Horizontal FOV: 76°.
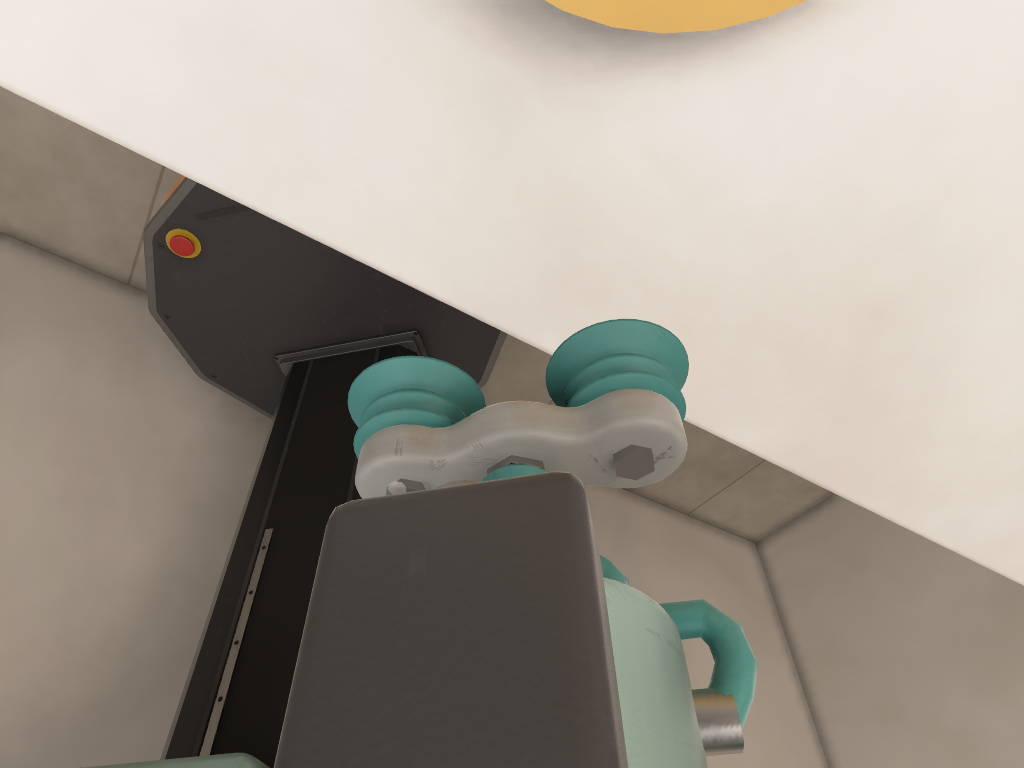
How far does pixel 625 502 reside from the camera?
1.752m

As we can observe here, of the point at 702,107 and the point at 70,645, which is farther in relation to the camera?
the point at 70,645

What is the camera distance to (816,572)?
177.2 centimetres

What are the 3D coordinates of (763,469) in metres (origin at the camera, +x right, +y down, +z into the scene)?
(0.666, 0.227, 1.737)

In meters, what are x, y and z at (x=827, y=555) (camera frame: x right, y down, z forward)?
(0.849, 0.462, 1.764)

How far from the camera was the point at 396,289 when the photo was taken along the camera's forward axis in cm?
99.9

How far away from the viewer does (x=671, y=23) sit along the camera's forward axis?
0.260 metres

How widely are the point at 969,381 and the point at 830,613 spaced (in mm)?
1442

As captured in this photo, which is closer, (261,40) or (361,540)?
(361,540)

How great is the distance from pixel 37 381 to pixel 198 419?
24.8 centimetres

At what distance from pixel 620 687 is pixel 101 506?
3.716 feet

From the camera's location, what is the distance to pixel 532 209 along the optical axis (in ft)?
1.219

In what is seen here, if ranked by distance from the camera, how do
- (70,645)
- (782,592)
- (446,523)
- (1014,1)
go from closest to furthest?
(446,523) < (1014,1) < (70,645) < (782,592)

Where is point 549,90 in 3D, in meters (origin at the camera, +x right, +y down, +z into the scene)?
(0.019, -0.146, 0.326)

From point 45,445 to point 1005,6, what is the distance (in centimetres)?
121.7

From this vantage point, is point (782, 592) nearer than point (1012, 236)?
No

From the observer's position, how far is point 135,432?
1.108m

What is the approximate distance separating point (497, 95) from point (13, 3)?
0.221 metres

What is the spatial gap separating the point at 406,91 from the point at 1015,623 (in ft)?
5.310

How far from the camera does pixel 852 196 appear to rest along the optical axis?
0.370 m

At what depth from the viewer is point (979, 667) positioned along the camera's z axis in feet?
4.487

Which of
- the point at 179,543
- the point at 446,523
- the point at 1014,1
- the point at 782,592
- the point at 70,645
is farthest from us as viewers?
the point at 782,592

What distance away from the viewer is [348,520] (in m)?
0.077
